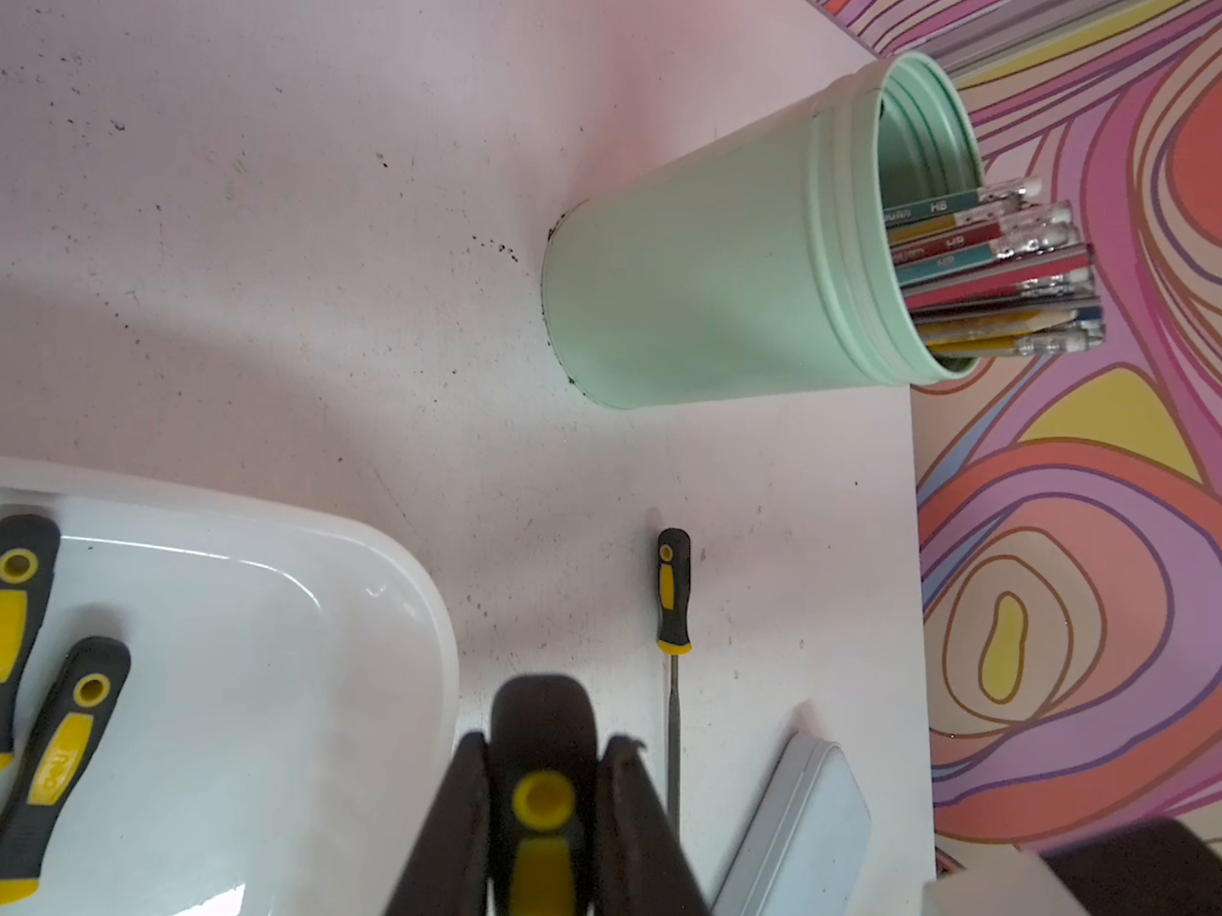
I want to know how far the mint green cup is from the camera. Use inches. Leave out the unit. 8.4
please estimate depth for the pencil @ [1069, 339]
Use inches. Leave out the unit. 8.0
